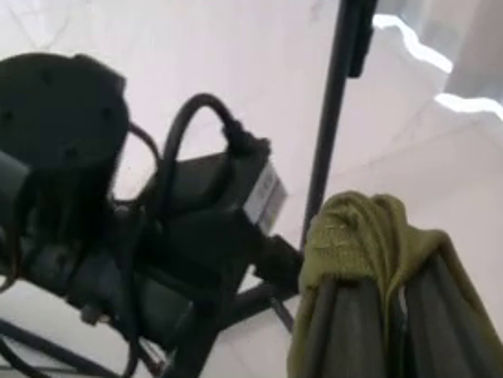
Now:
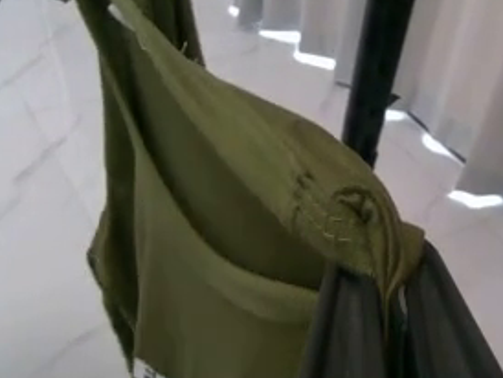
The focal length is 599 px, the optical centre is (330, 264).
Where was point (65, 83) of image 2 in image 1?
out of view
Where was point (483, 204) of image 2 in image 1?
[472, 108]
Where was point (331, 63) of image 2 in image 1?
out of view
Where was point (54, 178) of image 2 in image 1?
hidden
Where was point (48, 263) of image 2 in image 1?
hidden
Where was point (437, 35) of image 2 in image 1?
out of view
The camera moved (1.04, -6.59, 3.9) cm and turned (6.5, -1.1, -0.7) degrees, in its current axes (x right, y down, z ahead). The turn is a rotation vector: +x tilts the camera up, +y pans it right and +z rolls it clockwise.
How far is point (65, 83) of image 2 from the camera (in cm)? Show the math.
Same point in image 1: out of view, so can't triangulate
Estimated depth ≈ 154.5 cm
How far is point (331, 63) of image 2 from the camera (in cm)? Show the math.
Same point in image 1: out of view, so can't triangulate
Estimated depth ≈ 175.4 cm
